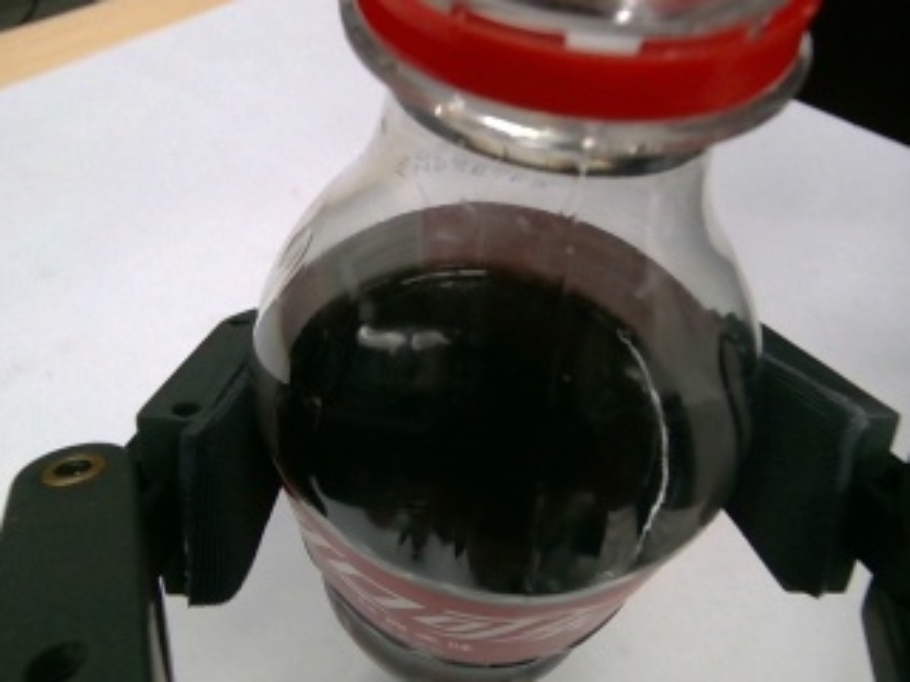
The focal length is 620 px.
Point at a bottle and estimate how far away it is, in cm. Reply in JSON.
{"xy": [504, 333], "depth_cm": 6.6}
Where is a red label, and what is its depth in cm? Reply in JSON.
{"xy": [493, 632], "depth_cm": 8.3}
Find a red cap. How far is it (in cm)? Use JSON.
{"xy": [689, 78], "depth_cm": 4.8}
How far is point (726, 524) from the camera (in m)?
0.224
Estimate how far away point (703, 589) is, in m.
0.208
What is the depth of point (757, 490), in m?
0.088
